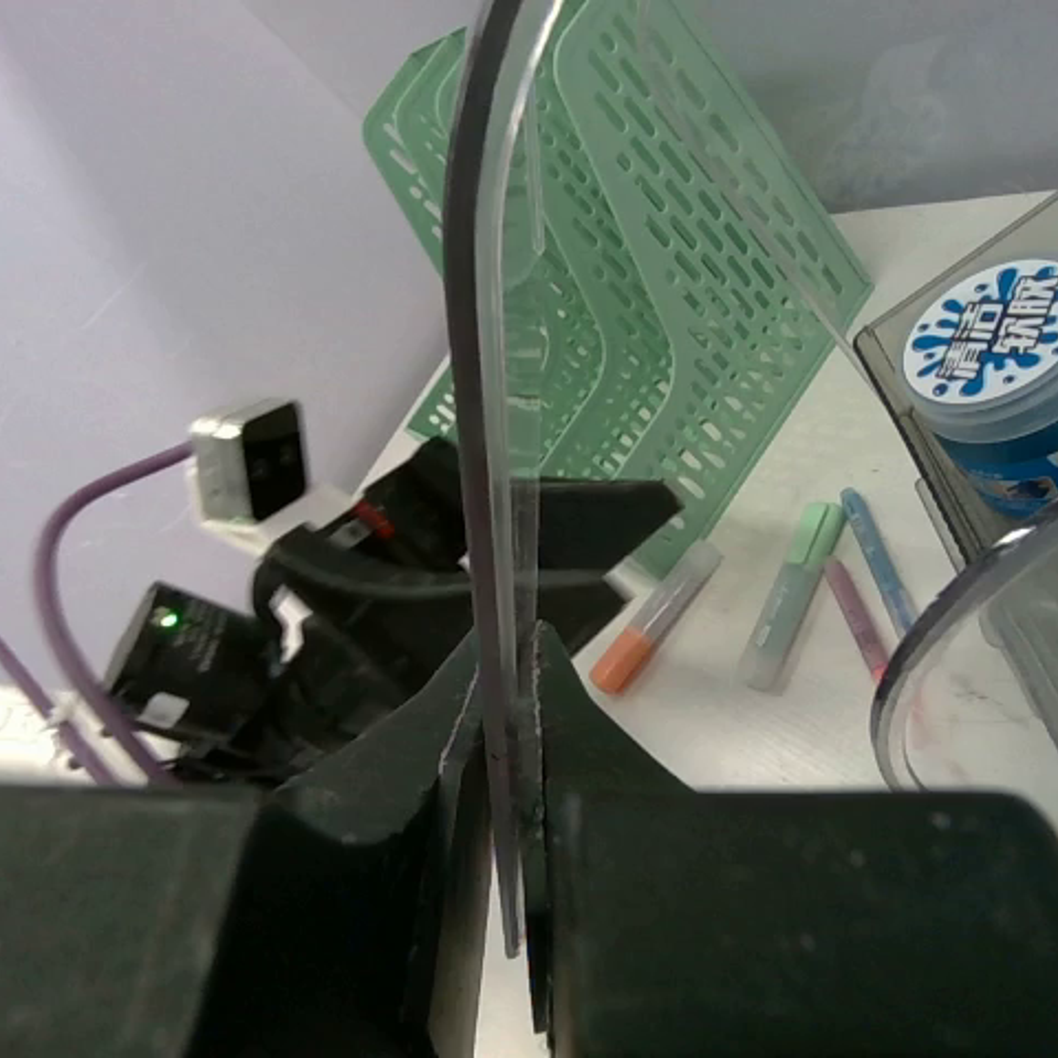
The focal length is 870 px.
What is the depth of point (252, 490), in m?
0.33
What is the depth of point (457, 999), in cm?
6.8
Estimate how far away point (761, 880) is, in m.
0.03
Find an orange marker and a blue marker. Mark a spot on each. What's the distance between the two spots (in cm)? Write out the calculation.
Orange marker: pixel (664, 607), depth ≈ 56.4 cm
Blue marker: pixel (865, 527), depth ≈ 49.0 cm
Gap in the image plane ≈ 11.6 cm
Depth gap = 56.4 - 49.0 = 7.4 cm
Distance = √(gap in the image plane² + depth gap²) = √(11.6² + 7.4²) = 13.8 cm
